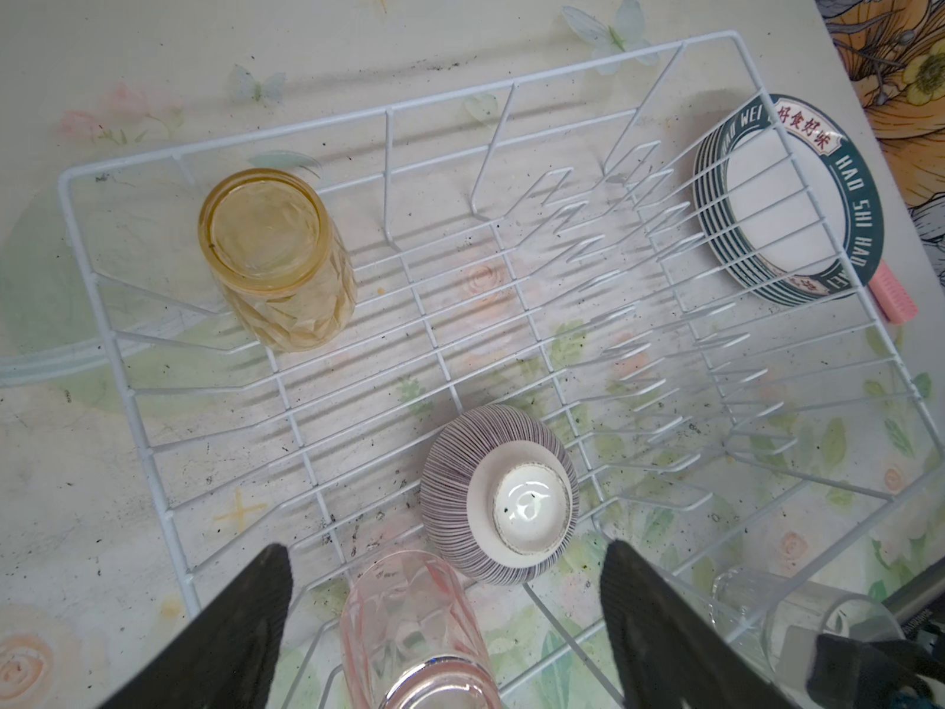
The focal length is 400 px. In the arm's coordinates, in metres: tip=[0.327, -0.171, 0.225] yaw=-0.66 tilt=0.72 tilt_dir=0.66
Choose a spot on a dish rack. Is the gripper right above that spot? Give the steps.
Dish rack: pixel (563, 217)
Going straight down, the gripper lands at: (386, 483)
Error right in the image ≈ 0.159 m
Error up in the image ≈ 0.219 m
Image right, in the arm's axes = (cos(yaw), sin(yaw)) = (cos(-0.66), sin(-0.66)) = (0.790, -0.613)
Image up, in the arm's axes = (-sin(yaw), cos(yaw)) = (0.613, 0.790)
Move = error right · image right + error up · image up = 0.159 · (0.790, -0.613) + 0.219 · (0.613, 0.790) = (0.260, 0.076) m
New position = tip + move = (0.327, -0.171) + (0.260, 0.076) = (0.587, -0.095) m
Distance to move = √(0.260² + 0.076²) = 0.271 m
Lined up (within 0.02 m)? 0.271 ≥ 0.02, so no
